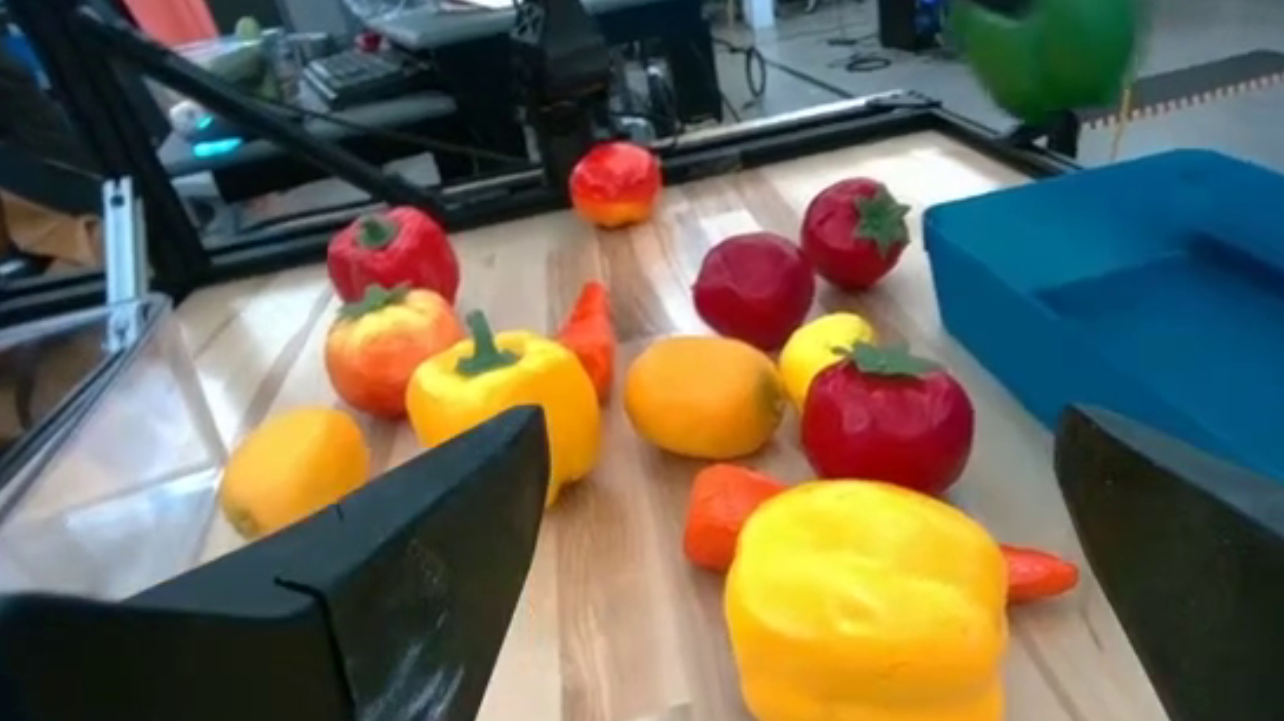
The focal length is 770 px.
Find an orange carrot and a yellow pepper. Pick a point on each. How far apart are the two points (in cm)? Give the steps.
Orange carrot: pixel (1040, 573), depth ≈ 26.1 cm
Yellow pepper: pixel (868, 576), depth ≈ 20.7 cm
Gap in the image plane ≈ 7.1 cm
Depth gap = 26.1 - 20.7 = 5.4 cm
Distance = sqrt(gap in the image plane^2 + depth gap^2) = sqrt(7.1^2 + 5.4^2) = 8.9 cm
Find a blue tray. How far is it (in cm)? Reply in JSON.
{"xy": [1181, 290], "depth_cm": 43.7}
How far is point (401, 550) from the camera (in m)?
0.07
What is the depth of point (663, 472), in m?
0.36
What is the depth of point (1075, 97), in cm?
32.5
